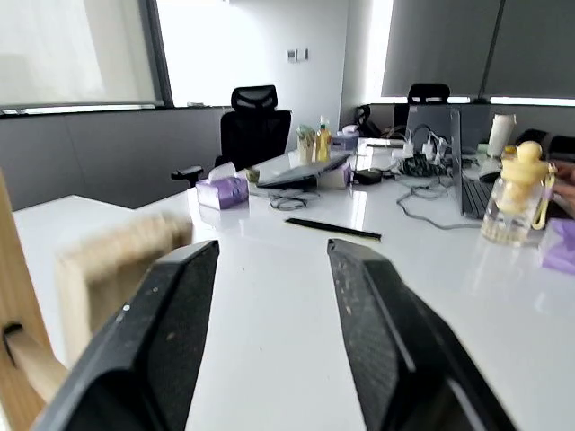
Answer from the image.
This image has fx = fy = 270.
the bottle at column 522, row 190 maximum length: 7 inches
